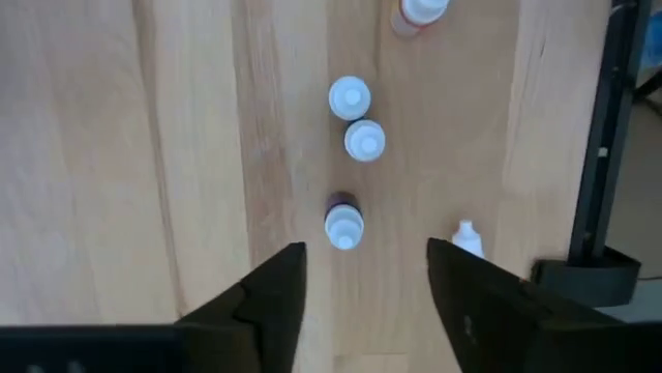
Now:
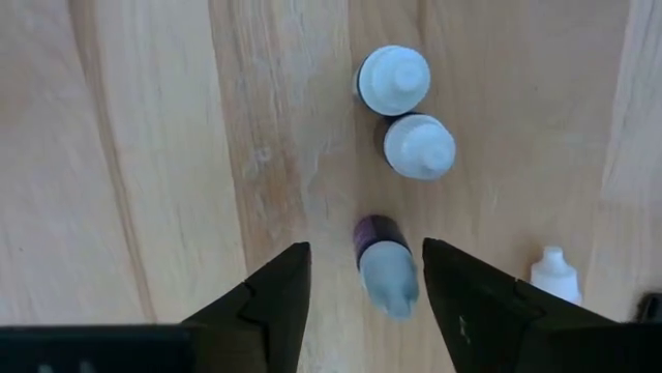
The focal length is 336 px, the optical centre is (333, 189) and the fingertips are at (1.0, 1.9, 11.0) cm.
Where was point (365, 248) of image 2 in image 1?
[330, 209]
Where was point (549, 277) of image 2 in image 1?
[461, 240]
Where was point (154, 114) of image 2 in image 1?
[189, 113]
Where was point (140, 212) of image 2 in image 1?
[172, 184]
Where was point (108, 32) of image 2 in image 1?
[162, 56]
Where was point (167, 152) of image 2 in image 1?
[196, 141]
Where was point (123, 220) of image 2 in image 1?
[160, 189]
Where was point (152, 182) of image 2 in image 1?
[183, 162]
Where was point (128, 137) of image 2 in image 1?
[169, 128]
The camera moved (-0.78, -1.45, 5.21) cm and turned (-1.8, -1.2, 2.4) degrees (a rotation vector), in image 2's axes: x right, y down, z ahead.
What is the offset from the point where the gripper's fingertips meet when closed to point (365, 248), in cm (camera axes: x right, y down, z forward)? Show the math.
Match in image 1: (330, 209)
Lens distortion: small
Without the rotation = (330, 209) rotated by (1.8, 1.2, -2.4) degrees = (338, 198)
Disparity in y = 198 - 248 = -50 px
Pixels from centre = 198 - 189 = 9 px
Depth = (focal length * move down - pixels from centre * move ahead) / disparity = (336 * (-1.45) - 9 * 5.21) / (-50) = (-487.2 - 46.89) / (-50) = -534.09 / (-50) = 10.7 cm
Right of the camera = (x - centre x) * depth / focal length = (365 - 333) * 10.7 / 336 = 1.0 cm
Down from the camera = (y - centre y) * depth / focal length = (248 - 189) * 10.7 / 336 = 1.9 cm
Offset = (right, down, depth) - fingertips = (1.0, 1.9, 10.7) - (1.0, 1.9, 11.0) = (0.0, 0.0, -0.3) cm
Would closing now pinch that exact spot? yes
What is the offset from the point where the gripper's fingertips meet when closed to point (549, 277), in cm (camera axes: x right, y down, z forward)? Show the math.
Match in image 1: (461, 240)
Lens distortion: small
Without the rotation = (461, 240) rotated by (1.8, 1.2, -2.4) degrees = (470, 224)
Disparity in x = 470 - 549 = -79 px
Pixels from centre = 470 - 333 = 137 px
Depth = (focal length * move right - pixels from centre * move ahead) / disparity = (336 * (-0.78) - 137 * 5.21) / (-79) = (-262.08 - 713.77) / (-79) = -975.85 / (-79) = 12.4 cm
Right of the camera = (x - centre x) * depth / focal length = (549 - 333) * 12.4 / 336 = 8.0 cm
Down from the camera = (y - centre y) * depth / focal length = (277 - 189) * 12.4 / 336 = 3.2 cm
Offset = (right, down, depth) - fingertips = (8.0, 3.2, 12.4) - (1.0, 1.9, 11.0) = (7.0, 1.3, 1.4) cm
Would closing now pinch that exact spot? no
